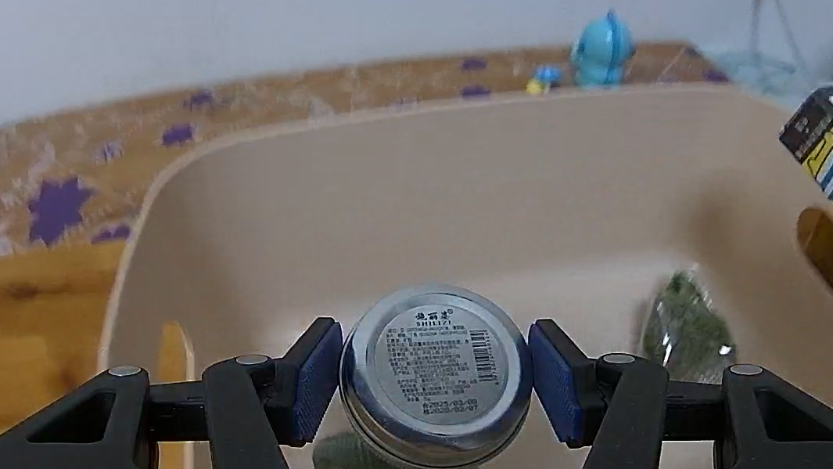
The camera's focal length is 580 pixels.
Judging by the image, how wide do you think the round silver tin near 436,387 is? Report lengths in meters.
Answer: 0.045 m.
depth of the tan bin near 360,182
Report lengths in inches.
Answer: 10.0 in.
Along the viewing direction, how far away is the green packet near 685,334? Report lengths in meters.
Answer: 0.265 m.
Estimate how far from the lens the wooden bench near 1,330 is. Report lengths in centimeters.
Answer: 28.2 cm.
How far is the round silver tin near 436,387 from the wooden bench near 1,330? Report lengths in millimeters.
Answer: 314 mm.
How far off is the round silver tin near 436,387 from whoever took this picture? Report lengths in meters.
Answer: 0.130 m.
